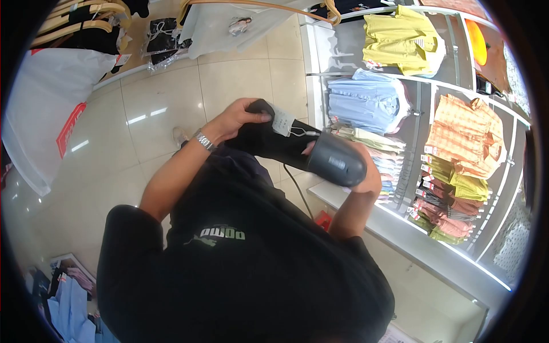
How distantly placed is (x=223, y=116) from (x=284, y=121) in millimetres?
124

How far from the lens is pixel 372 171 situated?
0.266 metres

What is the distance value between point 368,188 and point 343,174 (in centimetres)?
8.5

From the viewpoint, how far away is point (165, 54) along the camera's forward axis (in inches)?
29.06

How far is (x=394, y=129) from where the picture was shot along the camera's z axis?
991mm

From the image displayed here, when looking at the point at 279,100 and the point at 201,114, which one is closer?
the point at 201,114

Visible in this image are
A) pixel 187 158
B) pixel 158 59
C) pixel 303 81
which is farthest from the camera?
pixel 303 81

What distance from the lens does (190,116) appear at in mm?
1061

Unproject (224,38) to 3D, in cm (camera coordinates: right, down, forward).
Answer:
(-15.7, -46.7, 47.8)

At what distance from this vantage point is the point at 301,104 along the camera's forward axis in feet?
4.860

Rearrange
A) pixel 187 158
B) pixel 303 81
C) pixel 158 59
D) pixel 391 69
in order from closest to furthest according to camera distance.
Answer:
1. pixel 187 158
2. pixel 158 59
3. pixel 391 69
4. pixel 303 81

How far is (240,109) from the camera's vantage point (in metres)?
0.336

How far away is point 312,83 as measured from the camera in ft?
4.468

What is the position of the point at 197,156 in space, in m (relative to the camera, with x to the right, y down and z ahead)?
(-0.149, -0.028, 0.343)

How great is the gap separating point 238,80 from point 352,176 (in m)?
1.180

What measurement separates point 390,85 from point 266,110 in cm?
104.1

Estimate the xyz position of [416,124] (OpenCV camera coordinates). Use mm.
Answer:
(996, -310, 837)

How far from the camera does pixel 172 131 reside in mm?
1032

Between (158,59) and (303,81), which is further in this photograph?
(303,81)

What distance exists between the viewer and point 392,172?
1.089 meters

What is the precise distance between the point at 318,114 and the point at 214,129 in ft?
4.424

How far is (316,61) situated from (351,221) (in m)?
1.420
